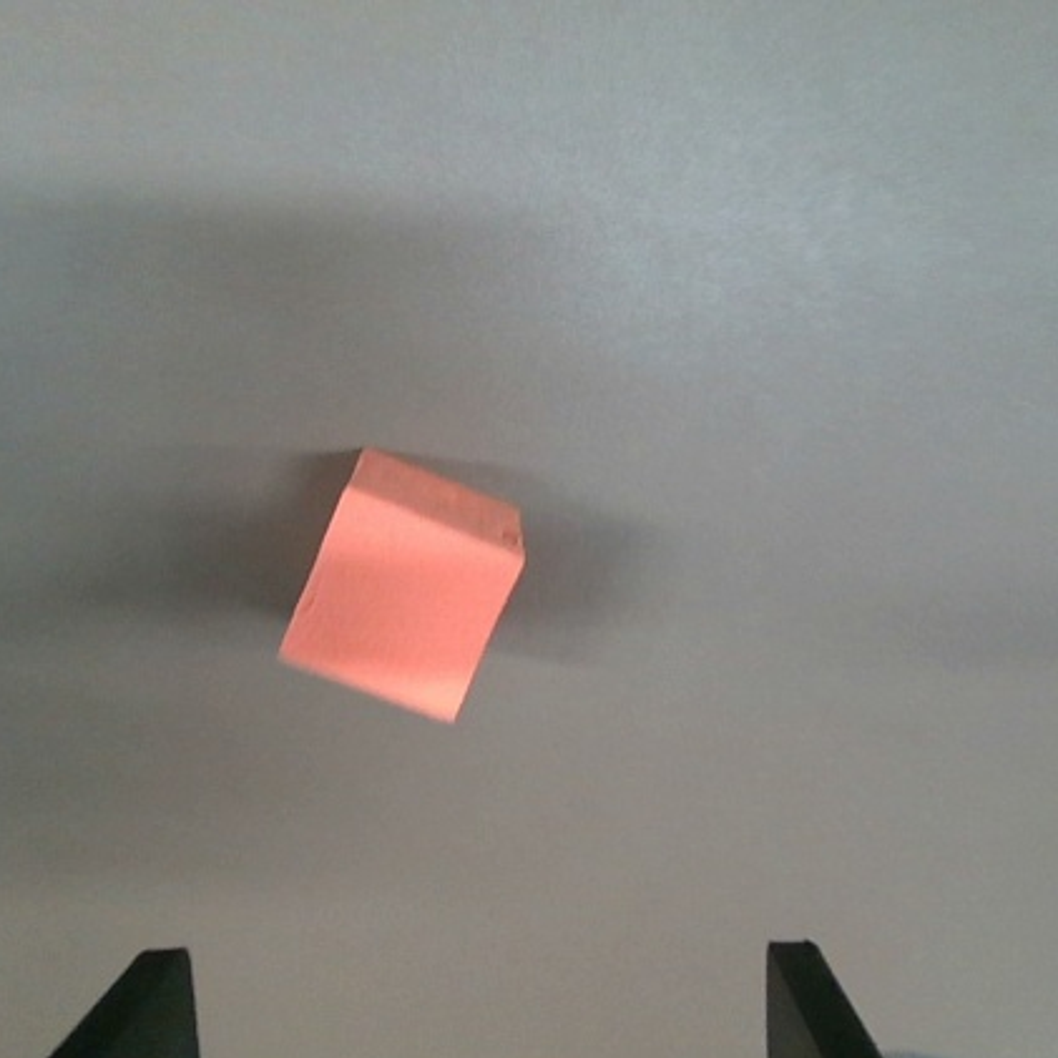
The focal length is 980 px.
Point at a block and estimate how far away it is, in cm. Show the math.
Pixel: (405, 586)
Opposite edges: (319, 552), (497, 623)
Size in pixels = sqrt((497 - 319)^2 + (623 - 552)^2) = 192 px
Actual size: about 5.9 cm
Distance from the camera = focal length * actual size / size in pixels = 980 * 5.9 / 192 = 30.1 cm
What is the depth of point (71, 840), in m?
0.399
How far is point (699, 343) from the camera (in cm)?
34.2
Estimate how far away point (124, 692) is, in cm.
37.8
